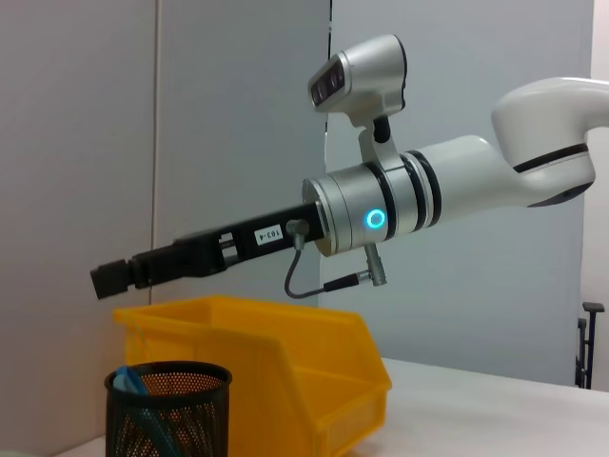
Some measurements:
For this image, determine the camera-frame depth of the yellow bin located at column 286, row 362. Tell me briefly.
About 43.6cm from the camera.
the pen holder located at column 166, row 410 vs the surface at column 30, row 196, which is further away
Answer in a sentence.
I'd go with the surface at column 30, row 196.
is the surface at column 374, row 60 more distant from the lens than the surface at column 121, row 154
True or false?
false
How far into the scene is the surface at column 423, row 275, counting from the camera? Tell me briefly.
91.3cm from the camera.
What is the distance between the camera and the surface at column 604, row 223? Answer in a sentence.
That's 230.4cm.
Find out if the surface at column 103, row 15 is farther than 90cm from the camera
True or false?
false
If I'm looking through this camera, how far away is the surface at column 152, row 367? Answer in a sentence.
I'd say 42.8cm.
